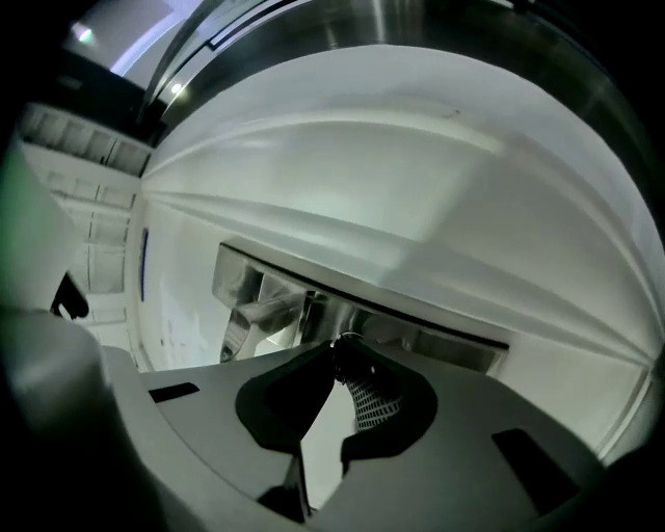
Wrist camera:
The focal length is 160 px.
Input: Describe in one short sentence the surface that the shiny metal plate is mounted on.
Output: It is mounted on a smooth white panel that looks like a door.
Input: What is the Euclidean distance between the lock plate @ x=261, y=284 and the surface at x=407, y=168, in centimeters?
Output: 16.0
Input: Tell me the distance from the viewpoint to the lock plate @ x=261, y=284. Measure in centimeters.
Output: 15.3
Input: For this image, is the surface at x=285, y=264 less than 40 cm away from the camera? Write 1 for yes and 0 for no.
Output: 1
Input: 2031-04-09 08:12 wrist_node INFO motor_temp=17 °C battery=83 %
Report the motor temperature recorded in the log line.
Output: 17 °C
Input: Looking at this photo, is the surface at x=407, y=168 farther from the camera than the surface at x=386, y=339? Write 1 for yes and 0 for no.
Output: 0
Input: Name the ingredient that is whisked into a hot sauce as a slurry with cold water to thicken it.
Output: Cornstarch (cornflour)
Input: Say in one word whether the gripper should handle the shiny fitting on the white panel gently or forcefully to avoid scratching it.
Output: Gently
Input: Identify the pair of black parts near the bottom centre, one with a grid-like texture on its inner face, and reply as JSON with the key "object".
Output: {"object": "gripper fingers"}
